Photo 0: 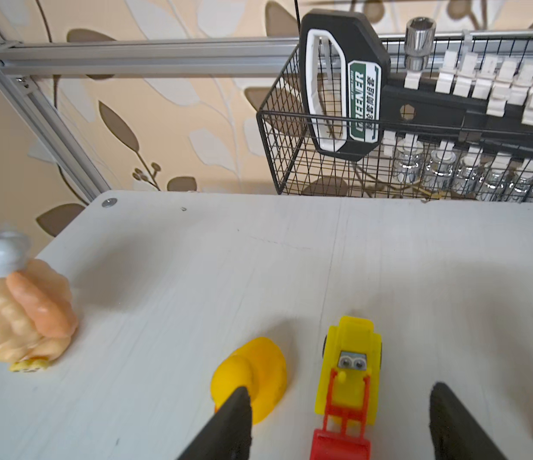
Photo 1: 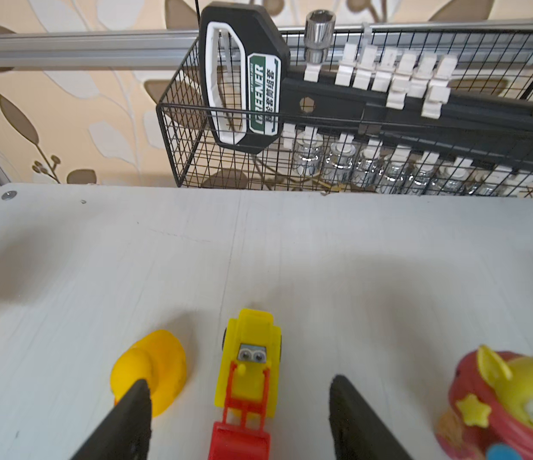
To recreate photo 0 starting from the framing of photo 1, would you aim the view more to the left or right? Left.
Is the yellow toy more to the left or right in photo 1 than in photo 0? Left.
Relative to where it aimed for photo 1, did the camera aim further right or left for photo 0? Left.
